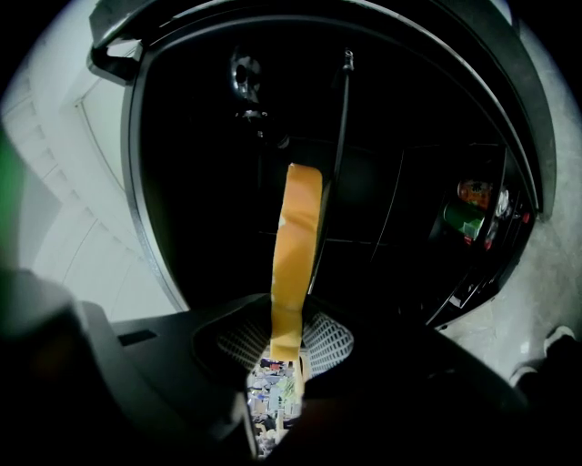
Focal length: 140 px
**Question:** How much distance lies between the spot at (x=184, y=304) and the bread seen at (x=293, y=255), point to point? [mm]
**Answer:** 157 millimetres.

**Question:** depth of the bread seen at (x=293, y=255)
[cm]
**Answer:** 8.4 centimetres.

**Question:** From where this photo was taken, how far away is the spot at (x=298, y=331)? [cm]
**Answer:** 8.9 centimetres.

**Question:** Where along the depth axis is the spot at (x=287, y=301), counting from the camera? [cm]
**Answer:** 8.6 centimetres.

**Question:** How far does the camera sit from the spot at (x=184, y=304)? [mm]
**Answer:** 130 millimetres.

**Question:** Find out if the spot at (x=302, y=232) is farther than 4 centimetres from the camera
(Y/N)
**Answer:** Y.

